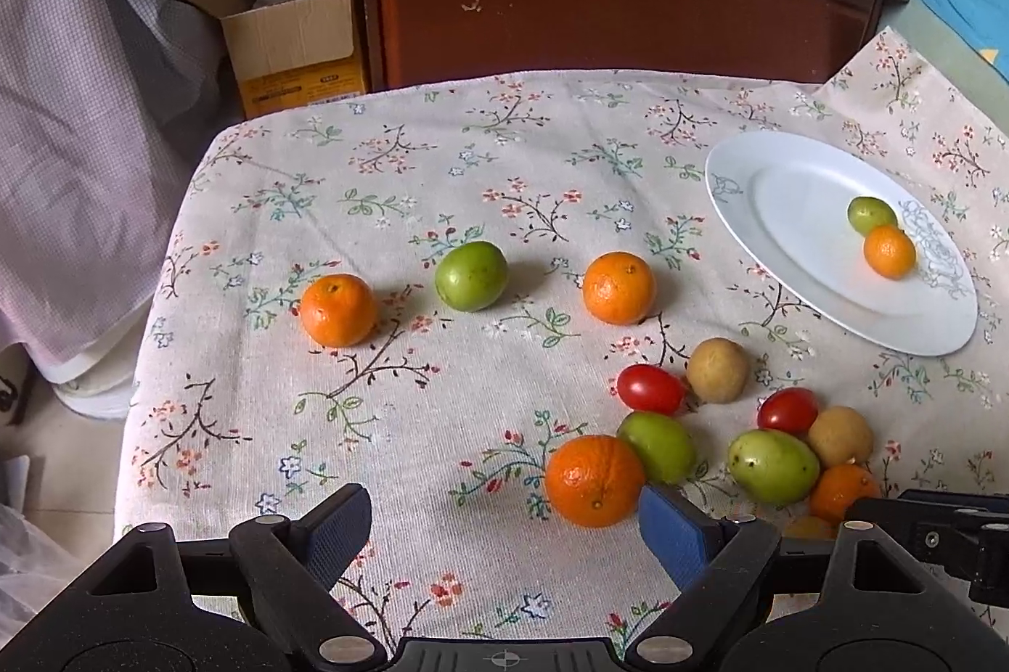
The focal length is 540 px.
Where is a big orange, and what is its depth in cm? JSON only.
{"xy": [595, 481], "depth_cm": 16.7}
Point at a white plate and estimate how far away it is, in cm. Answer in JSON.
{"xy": [782, 202], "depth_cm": 30.2}
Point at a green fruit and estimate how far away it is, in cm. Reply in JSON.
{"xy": [871, 214], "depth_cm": 27.4}
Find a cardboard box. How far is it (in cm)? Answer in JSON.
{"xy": [296, 42], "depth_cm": 41.2}
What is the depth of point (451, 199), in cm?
29.3
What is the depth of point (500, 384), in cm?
21.9
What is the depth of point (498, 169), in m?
0.311
